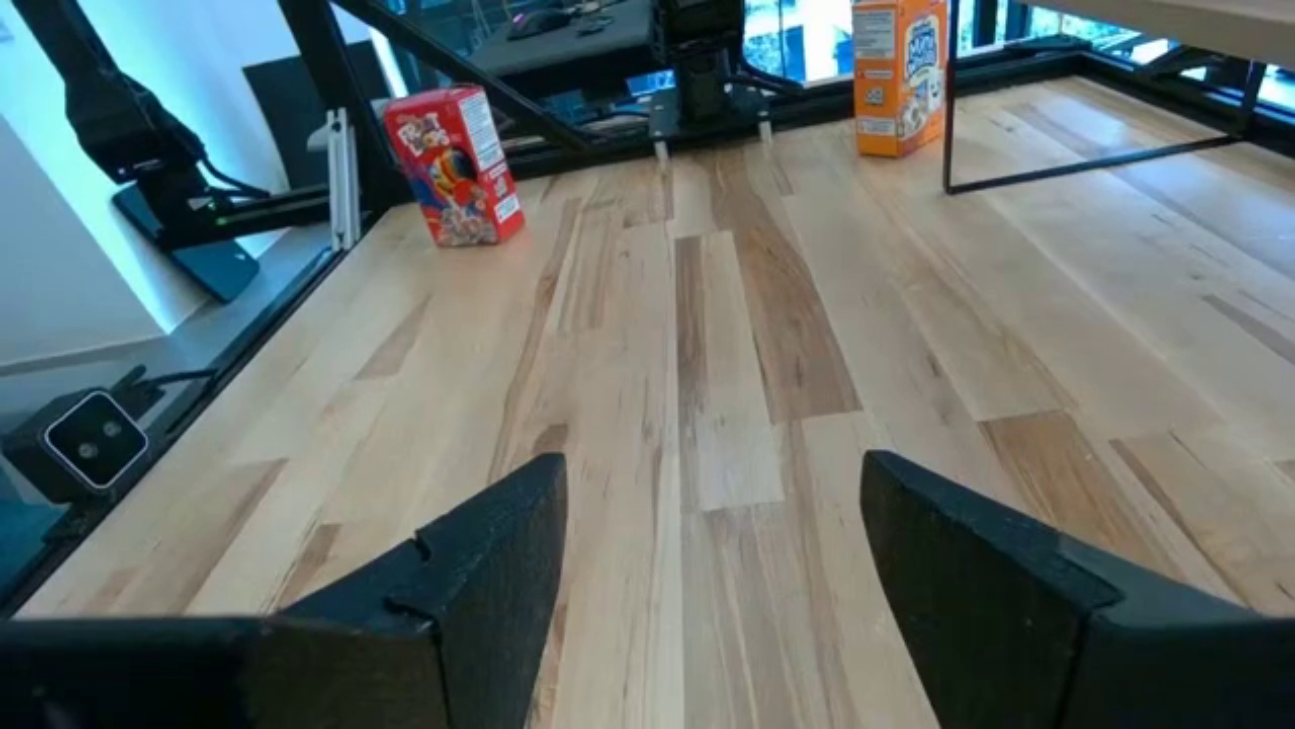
The width of the red box at (438, 120) is 3.3 inches.
The real-world distance between the red box at (438, 120) and the orange box at (883, 39) is approximately 14.0 inches.
